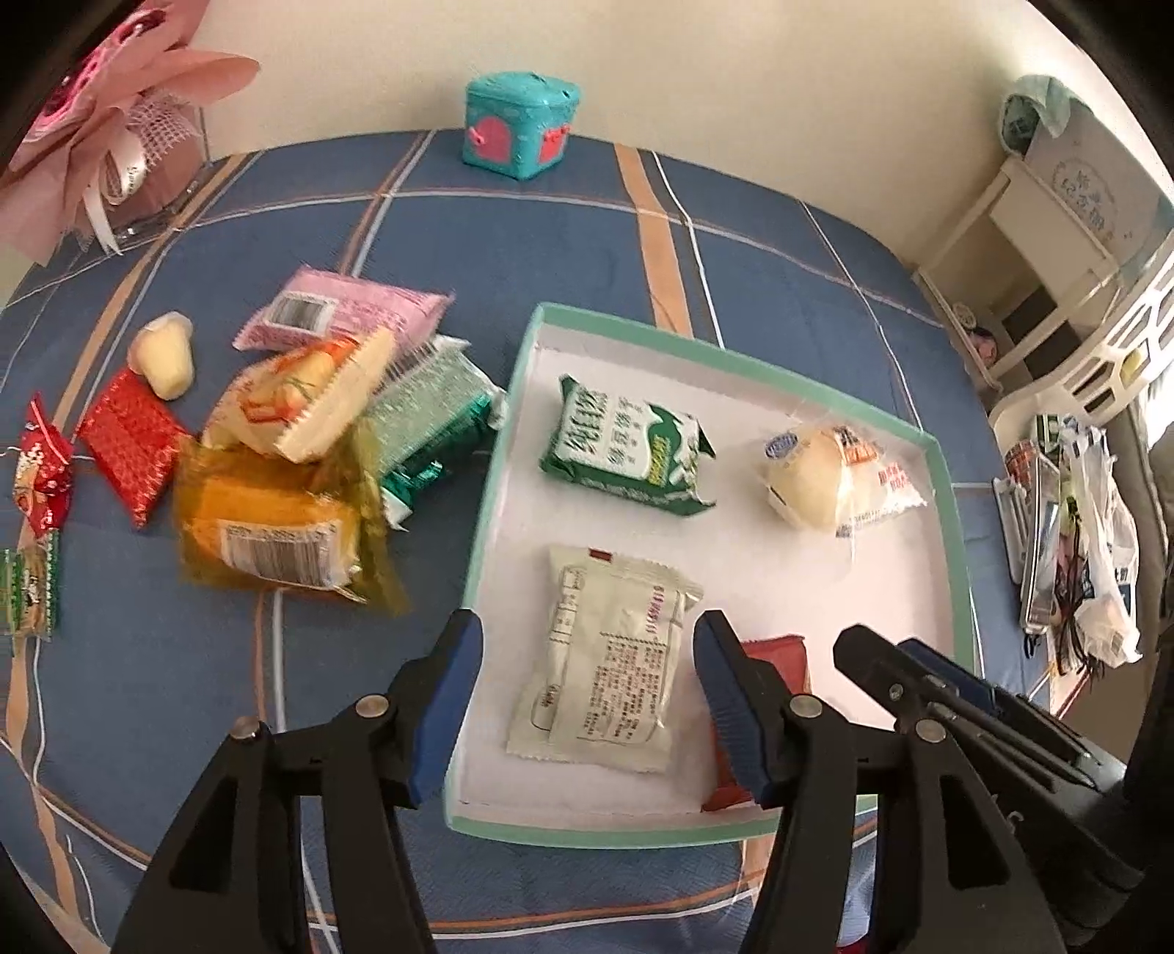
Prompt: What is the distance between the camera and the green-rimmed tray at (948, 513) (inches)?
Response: The z-distance from the camera to the green-rimmed tray at (948, 513) is 9.3 inches.

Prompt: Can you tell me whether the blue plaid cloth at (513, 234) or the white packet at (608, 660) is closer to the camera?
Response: Looking at the blue plaid cloth at (513, 234) and the white packet at (608, 660), the camera sits closer to the white packet.

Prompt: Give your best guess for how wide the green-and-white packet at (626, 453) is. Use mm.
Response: A gripper closing on the green-and-white packet at (626, 453) needs an opening of about 44 millimeters.

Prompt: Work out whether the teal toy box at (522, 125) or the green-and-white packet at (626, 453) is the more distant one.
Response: Seen from the camera, of the teal toy box at (522, 125) and the green-and-white packet at (626, 453) the further one is the teal toy box.

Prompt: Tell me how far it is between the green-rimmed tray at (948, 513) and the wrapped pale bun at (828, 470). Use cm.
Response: Taking depth into account, the green-rimmed tray at (948, 513) and the wrapped pale bun at (828, 470) are 14.7 centimeters apart.

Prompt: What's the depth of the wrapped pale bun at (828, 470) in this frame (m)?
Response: From the viewpoint of this photo, the wrapped pale bun at (828, 470) is 0.189 meters away.

